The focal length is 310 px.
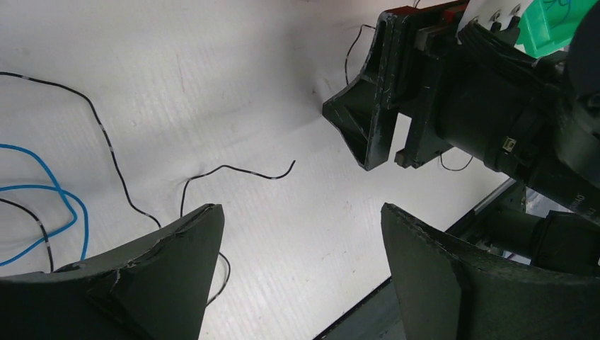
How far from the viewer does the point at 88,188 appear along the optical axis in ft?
0.621

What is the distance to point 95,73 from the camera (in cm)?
18.1

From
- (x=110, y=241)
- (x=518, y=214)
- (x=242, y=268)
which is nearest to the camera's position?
(x=110, y=241)

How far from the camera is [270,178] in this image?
0.837 feet

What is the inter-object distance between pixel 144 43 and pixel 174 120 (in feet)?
0.165

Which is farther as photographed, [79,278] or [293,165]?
[293,165]

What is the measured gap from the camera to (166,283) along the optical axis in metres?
0.090

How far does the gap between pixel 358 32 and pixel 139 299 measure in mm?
273

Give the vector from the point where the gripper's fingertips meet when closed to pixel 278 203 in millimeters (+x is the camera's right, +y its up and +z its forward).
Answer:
(-17, -7, 114)

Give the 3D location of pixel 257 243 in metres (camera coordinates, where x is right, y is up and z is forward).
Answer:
(-0.036, -0.059, 0.260)

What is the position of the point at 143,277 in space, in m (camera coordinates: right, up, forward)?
(-0.040, -0.026, 0.077)

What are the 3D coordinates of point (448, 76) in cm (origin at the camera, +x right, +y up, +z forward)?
(8.1, 5.3, 16.2)

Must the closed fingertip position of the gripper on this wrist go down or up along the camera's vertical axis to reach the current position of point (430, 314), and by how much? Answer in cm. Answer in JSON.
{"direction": "down", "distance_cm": 2.4}

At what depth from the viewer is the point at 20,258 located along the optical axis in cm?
17.8

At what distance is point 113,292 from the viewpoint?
6.5cm

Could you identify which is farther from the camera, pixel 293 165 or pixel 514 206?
pixel 514 206

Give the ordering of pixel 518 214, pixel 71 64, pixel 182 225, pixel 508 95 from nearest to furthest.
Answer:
1. pixel 182 225
2. pixel 508 95
3. pixel 71 64
4. pixel 518 214

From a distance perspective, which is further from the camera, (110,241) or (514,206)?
(514,206)

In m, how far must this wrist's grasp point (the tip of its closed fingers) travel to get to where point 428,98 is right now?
0.098

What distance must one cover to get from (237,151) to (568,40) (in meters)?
0.451

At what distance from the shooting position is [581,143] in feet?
0.344

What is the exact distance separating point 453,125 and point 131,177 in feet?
0.666

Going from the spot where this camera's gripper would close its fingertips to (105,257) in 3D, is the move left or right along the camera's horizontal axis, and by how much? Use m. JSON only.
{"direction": "left", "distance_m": 0.050}

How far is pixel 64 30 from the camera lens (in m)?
0.170

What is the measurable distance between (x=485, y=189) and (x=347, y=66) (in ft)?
1.030

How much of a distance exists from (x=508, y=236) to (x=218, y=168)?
42.3 cm

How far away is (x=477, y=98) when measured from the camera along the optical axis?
16.0 cm
